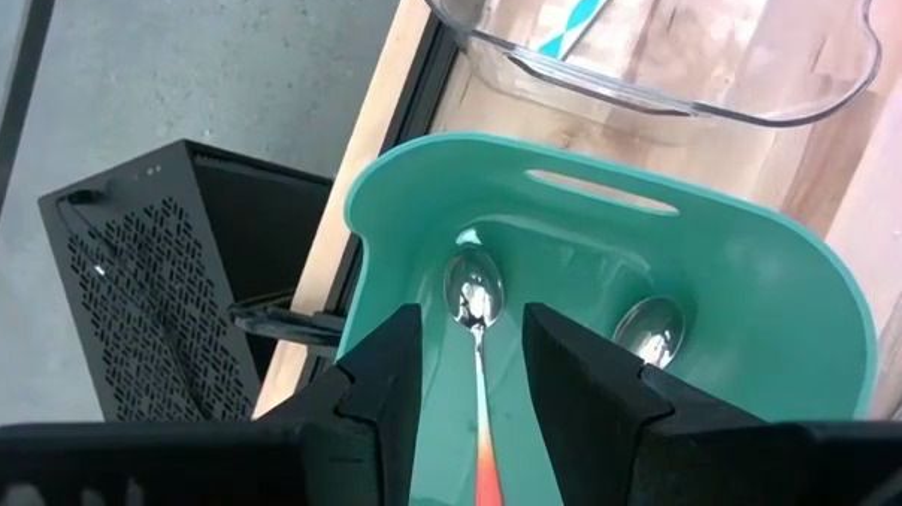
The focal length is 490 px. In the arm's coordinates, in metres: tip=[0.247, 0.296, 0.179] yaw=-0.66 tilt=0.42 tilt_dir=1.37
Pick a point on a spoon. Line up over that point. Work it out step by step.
Spoon: at (648, 333)
Going straight down, the gripper lands at: (506, 282)
Gap right in the picture ≈ 0.074 m
Gap up in the picture ≈ -0.025 m
Picture right, in the arm's axes = (cos(yaw), sin(yaw)) = (cos(-0.66), sin(-0.66)) = (0.790, -0.613)
Picture up, in the arm's axes = (-sin(yaw), cos(yaw)) = (0.613, 0.790)
Move = gap right × picture right + gap up × picture up = 0.074 × (0.790, -0.613) + (-0.025) × (0.613, 0.790) = (0.043, -0.065) m
Goal = tip + move = (0.247, 0.296) + (0.043, -0.065) = (0.290, 0.231) m
Distance to move = √(0.043² + (-0.065)²) = 0.078 m
Lined up before the move (within 0.02 m)? 0.078 ≥ 0.02, so no
